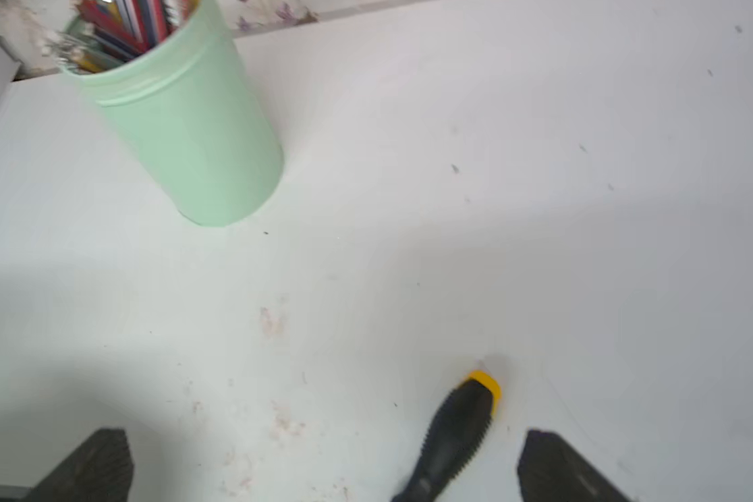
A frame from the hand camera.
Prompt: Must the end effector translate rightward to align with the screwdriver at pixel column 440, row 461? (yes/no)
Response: yes

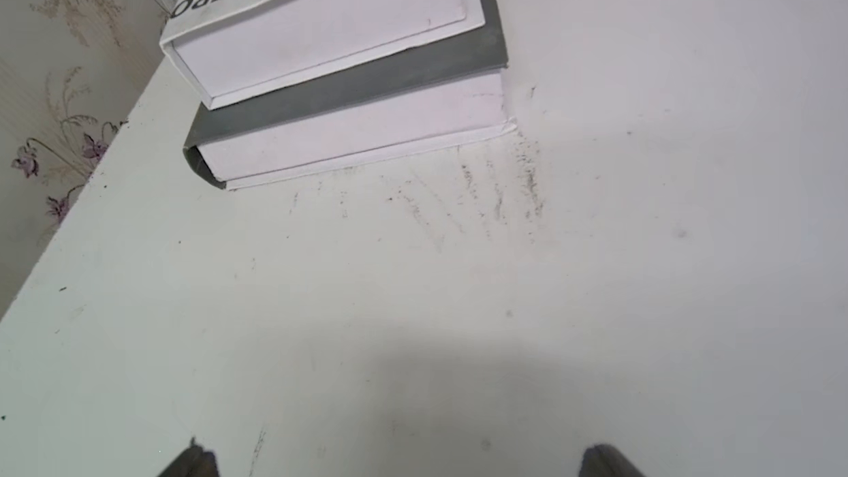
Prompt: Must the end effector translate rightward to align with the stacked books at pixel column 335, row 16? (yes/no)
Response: no

